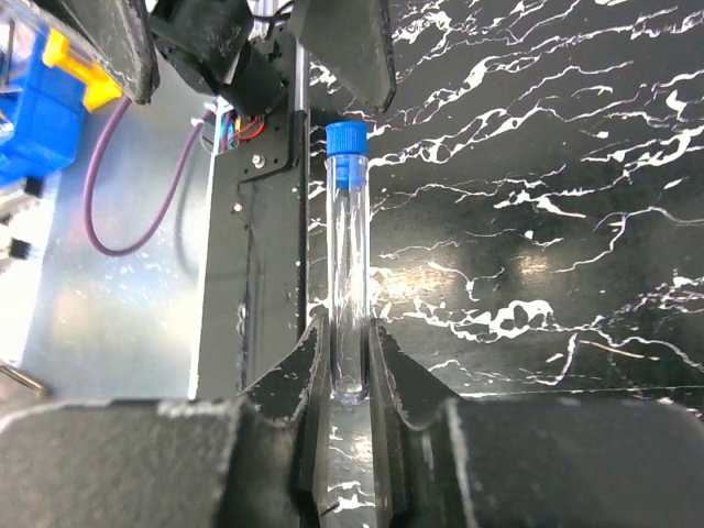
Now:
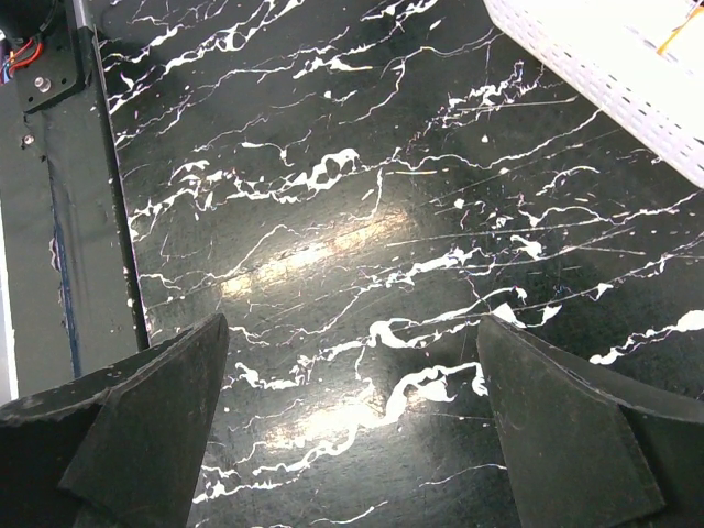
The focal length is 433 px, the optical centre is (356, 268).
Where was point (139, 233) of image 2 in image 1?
[314, 321]
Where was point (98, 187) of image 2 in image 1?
[286, 266]
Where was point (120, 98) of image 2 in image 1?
[320, 185]
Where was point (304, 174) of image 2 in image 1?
[488, 314]
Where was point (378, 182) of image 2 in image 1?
[570, 348]
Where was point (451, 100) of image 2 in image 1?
[677, 279]
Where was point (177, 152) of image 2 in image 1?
hidden
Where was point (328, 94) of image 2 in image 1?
[529, 234]
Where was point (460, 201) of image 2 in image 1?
[667, 401]
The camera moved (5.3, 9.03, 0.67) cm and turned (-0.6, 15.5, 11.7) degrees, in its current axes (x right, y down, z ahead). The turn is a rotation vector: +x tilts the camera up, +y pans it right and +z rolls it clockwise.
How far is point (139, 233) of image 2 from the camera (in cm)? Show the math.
In image 1: (314, 321)
Lens distortion: small
Without the rotation = (314, 321) rotated by (0.6, -15.5, -11.7) degrees = (203, 340)
Disparity in y = 340 - 233 = 107 px
Pixels from centre = 340 - 268 = 72 px
Depth = (focal length * move down - pixels from centre * move ahead) / disparity = (433 * 9.03 - 72 * 0.67) / 107 = (3909.99 - 48.24) / 107 = 3861.75 / 107 = 36.1 cm
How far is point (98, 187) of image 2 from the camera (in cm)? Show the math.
In image 1: (286, 266)
Lens distortion: small
Without the rotation = (286, 266) rotated by (0.6, -15.5, -11.7) degrees = (159, 289)
Disparity in y = 289 - 187 = 102 px
Pixels from centre = 289 - 268 = 21 px
Depth = (focal length * move down - pixels from centre * move ahead) / disparity = (433 * 9.03 - 21 * 0.67) / 102 = (3909.99 - 14.07) / 102 = 3895.92 / 102 = 38.2 cm
